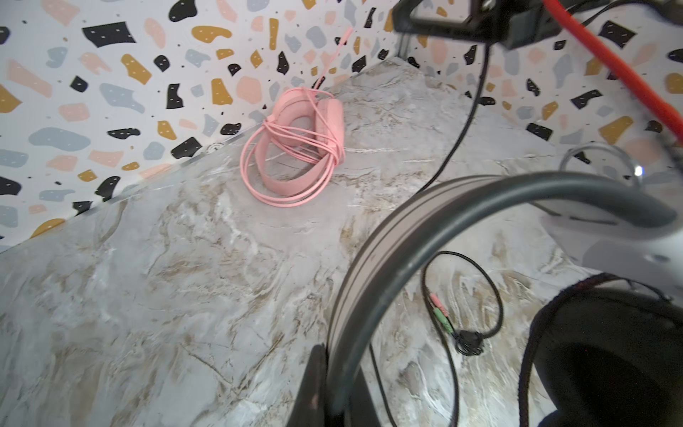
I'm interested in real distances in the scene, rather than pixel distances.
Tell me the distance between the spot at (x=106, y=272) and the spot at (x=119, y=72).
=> Approx. 11.3 inches.
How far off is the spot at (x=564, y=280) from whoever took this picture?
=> Approx. 15.1 inches.
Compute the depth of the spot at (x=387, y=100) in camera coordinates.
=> Approx. 23.7 inches.
